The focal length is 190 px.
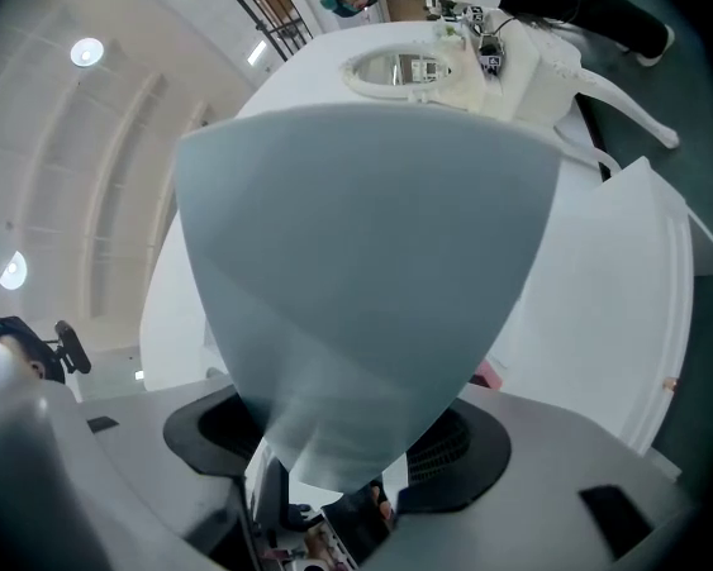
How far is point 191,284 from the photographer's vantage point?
1179mm

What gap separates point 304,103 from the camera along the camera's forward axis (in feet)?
3.071

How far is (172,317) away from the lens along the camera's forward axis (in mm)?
1266

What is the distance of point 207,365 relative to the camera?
0.744 m

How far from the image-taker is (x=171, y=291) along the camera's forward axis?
4.188ft

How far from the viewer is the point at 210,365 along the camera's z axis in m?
0.736

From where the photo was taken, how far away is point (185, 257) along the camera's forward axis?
1219 millimetres

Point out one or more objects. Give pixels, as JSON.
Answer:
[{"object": "board", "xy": [364, 244]}]

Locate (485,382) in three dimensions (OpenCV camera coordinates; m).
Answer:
(0.458, 0.342, 0.578)

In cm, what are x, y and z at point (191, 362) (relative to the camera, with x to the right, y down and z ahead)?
(-132.9, 65.6, 118.6)

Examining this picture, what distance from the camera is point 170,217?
3.028 meters
